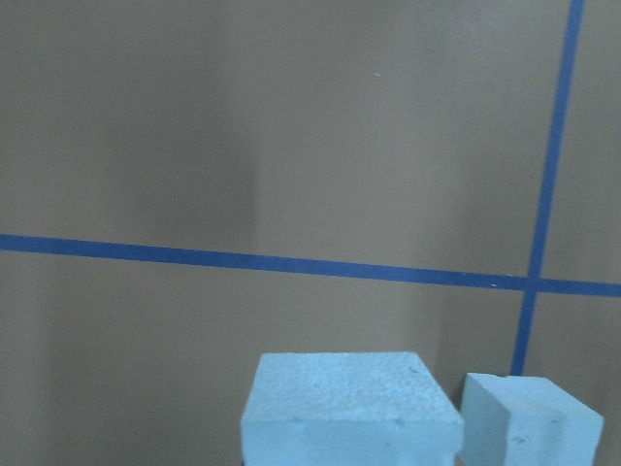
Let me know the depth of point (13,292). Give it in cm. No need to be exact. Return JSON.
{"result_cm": 28}
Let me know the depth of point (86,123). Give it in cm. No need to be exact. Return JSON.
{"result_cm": 28}
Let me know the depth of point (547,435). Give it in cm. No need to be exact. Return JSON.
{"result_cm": 26}
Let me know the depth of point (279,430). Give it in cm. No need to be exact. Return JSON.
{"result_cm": 12}
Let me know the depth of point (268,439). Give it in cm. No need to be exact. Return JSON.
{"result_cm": 12}
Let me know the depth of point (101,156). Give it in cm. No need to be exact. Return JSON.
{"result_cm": 28}
